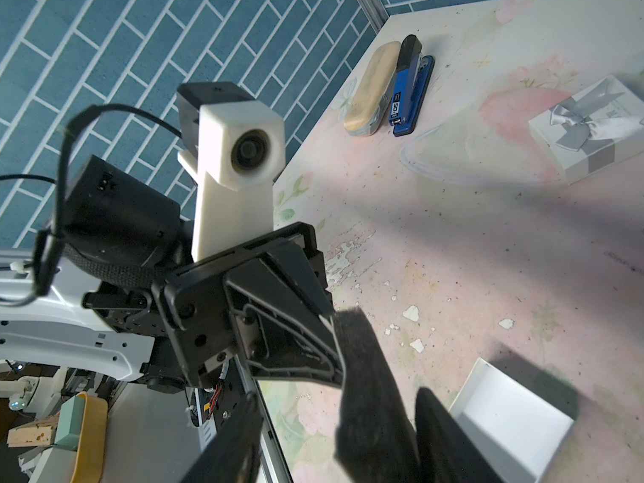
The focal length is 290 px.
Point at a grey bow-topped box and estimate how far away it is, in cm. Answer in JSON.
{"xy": [602, 127], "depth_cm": 27.4}
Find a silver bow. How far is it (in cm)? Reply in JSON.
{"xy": [571, 113], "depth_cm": 29.4}
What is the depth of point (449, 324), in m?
0.319
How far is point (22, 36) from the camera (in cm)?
45.5
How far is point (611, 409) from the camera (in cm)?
22.0
